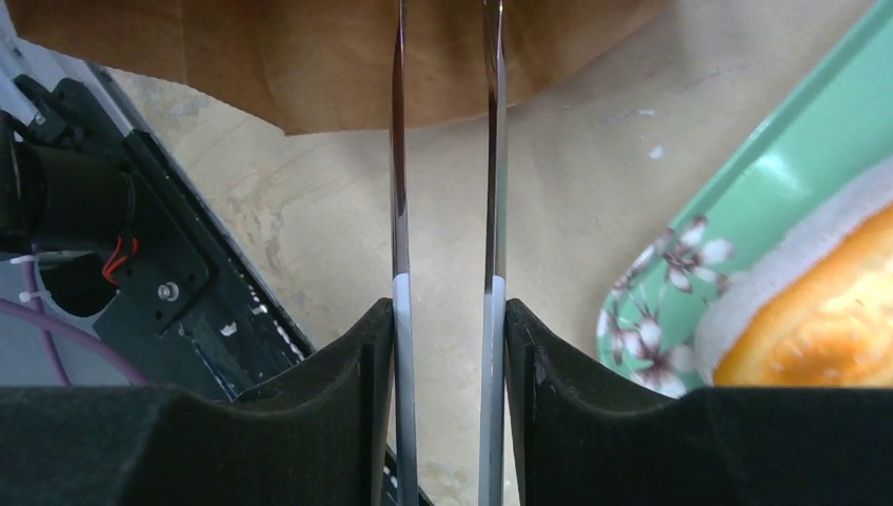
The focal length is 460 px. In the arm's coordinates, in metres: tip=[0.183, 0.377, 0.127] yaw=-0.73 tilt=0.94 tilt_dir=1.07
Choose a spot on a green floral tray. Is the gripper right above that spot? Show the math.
Green floral tray: pixel (822, 137)
Where the gripper would land: (513, 289)
Gap right in the image: about 0.149 m
Gap up in the image: about 0.073 m
Image right, in the arm's axes = (cos(yaw), sin(yaw)) = (cos(-0.73), sin(-0.73)) = (0.745, -0.667)
Image up, in the arm's axes = (-sin(yaw), cos(yaw)) = (0.667, 0.745)
Move = gap right * image right + gap up * image up = 0.149 * (0.745, -0.667) + 0.073 * (0.667, 0.745) = (0.160, -0.045) m
Goal = tip + move = (0.183, 0.377) + (0.160, -0.045) = (0.343, 0.332) m
Length of the move = sqrt(0.160^2 + (-0.045)^2) = 0.166 m
Lined up (within 0.02 m)? 0.166 >= 0.02, so no
